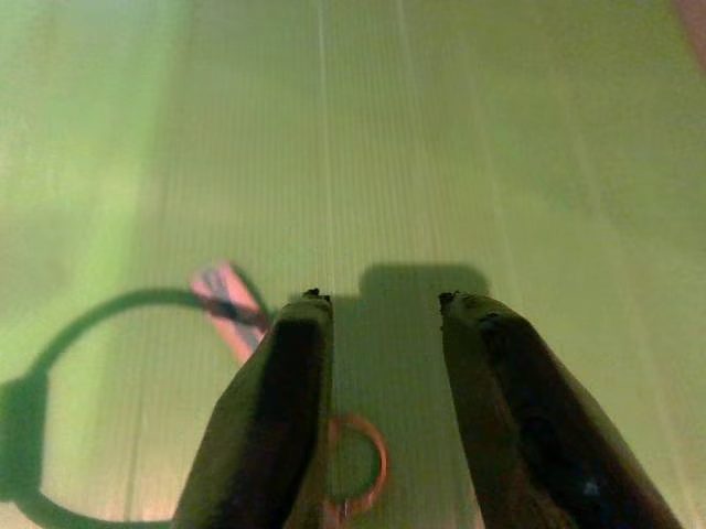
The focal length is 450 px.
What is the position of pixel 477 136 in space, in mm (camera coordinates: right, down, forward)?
(54, -54, 195)

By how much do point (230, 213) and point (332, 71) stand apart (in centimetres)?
8.5

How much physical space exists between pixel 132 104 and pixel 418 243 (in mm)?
129

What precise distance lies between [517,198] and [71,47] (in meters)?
0.200

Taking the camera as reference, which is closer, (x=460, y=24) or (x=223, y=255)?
(x=223, y=255)

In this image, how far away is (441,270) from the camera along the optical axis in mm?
165

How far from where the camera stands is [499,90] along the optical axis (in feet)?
0.683

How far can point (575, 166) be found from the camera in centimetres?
19.2

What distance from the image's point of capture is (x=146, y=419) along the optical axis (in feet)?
0.431

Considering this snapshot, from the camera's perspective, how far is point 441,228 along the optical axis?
0.566 ft

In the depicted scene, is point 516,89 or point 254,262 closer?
point 254,262

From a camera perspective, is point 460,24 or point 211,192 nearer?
point 211,192

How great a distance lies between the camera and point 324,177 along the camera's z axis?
17.7 centimetres

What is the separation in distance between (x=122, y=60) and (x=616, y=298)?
0.222 meters

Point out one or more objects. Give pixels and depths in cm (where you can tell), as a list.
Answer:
- copper key ring [359,470]
- pink tag [226,289]: 15.1 cm

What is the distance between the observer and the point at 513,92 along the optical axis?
209 millimetres

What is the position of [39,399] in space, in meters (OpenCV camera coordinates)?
(-0.093, 0.041, 0.133)

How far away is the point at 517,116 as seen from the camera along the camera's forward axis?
0.662 ft
